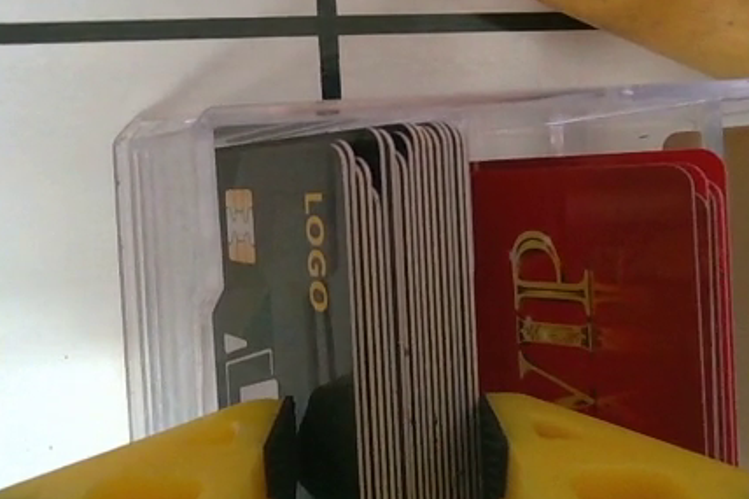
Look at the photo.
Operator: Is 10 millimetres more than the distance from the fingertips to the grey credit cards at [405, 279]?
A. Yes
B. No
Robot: B.
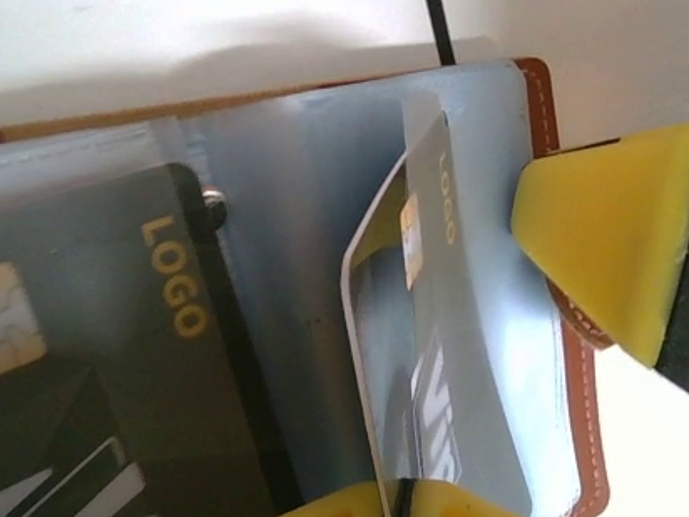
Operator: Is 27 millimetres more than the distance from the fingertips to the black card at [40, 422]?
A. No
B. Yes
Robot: A.
